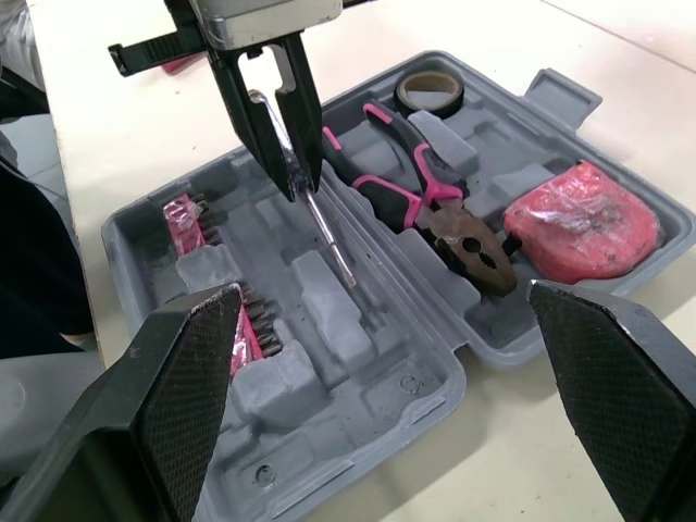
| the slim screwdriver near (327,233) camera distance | 210 mm |
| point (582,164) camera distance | 211 mm |
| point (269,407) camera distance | 175 mm |
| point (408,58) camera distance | 307 mm |
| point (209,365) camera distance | 79 mm |
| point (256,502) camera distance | 162 mm |
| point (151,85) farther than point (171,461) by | 294 mm |
